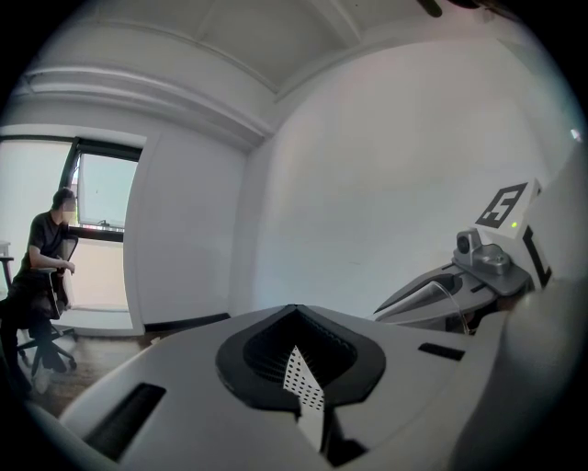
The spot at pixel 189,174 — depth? 104.5 centimeters.
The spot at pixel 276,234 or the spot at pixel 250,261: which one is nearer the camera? The spot at pixel 276,234.
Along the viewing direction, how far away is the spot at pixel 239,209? 137.8 centimeters.
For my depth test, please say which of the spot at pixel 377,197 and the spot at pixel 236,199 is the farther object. The spot at pixel 236,199.
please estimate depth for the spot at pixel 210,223 126.1 centimeters.
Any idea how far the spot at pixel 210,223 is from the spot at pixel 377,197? 139.6 centimeters.
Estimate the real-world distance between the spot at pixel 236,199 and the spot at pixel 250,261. 72.9 centimeters.
